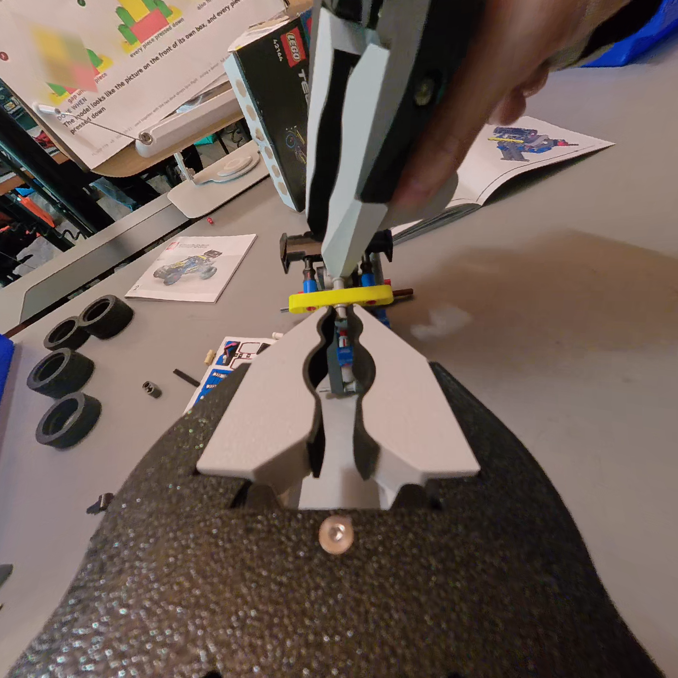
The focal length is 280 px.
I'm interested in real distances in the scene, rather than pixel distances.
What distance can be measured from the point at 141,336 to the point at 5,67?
0.27 m

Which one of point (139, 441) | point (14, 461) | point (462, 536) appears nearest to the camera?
point (462, 536)

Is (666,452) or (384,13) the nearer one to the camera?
(384,13)

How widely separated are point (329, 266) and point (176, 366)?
0.573 ft

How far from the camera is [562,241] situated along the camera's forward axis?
0.680 feet

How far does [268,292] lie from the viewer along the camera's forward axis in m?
0.27

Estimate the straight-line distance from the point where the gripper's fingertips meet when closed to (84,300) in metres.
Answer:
0.38

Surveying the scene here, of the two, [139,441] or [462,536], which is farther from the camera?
[139,441]

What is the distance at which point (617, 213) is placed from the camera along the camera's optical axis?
0.21 m

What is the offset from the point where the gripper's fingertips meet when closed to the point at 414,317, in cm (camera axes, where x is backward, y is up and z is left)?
(-5.2, 0.1, -5.4)

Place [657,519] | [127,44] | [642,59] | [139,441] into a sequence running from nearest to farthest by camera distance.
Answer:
[657,519]
[139,441]
[127,44]
[642,59]

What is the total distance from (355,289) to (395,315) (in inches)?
2.80

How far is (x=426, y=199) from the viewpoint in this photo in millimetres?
120

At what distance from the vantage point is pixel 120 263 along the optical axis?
1.291 feet

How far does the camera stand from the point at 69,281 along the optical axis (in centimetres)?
40.0

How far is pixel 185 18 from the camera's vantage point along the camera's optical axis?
0.962 feet

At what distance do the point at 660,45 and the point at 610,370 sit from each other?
454 millimetres

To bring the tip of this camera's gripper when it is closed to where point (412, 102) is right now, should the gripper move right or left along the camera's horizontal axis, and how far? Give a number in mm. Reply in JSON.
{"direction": "right", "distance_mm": 20}

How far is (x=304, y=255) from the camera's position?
16.2 centimetres

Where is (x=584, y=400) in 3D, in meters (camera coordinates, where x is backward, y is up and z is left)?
(-0.146, -0.032, -0.126)

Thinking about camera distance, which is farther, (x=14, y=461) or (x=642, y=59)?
(x=642, y=59)

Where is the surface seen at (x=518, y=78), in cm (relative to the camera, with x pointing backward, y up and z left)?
(-8.7, 8.0, -5.5)

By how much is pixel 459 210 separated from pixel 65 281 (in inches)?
20.38

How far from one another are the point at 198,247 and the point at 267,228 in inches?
3.56

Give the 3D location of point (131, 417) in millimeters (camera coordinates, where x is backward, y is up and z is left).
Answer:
(-224, -62, 164)

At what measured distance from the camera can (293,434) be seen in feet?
0.24

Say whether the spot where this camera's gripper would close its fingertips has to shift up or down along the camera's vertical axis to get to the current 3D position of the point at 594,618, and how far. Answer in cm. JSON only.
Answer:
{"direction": "down", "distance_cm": 5.8}
